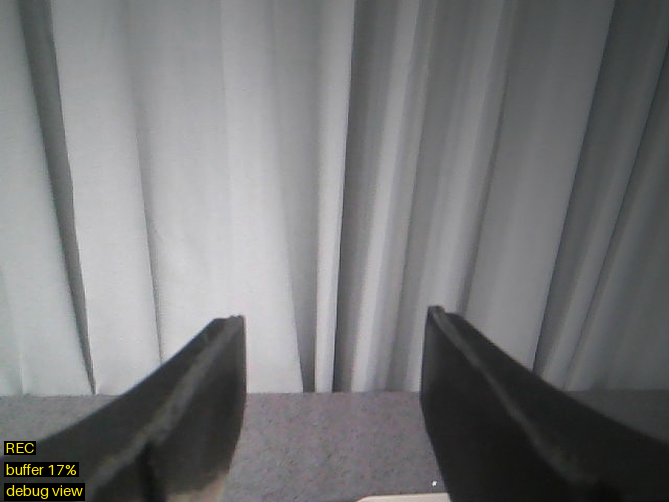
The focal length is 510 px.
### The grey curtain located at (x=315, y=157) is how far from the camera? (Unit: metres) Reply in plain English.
The grey curtain located at (x=315, y=157) sits about 0.650 meters away.

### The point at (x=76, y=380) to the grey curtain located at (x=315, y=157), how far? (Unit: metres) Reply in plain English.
It's about 0.428 meters.

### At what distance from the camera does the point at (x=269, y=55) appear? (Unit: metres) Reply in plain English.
Roughly 0.578 meters from the viewpoint.

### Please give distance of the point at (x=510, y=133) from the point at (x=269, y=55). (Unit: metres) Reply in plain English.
0.341 meters or so.

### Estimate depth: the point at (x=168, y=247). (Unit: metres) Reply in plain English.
Approximately 0.656 meters.

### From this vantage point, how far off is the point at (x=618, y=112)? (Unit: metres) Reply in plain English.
I'd estimate 0.683 meters.

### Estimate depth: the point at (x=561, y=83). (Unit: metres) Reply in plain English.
The depth is 0.652 meters.

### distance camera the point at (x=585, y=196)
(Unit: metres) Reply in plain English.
Maybe 0.726 meters.

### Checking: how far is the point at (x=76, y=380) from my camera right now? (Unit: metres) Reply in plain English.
Looks like 0.679 meters.

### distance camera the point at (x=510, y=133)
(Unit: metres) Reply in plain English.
Depth: 0.698 meters.

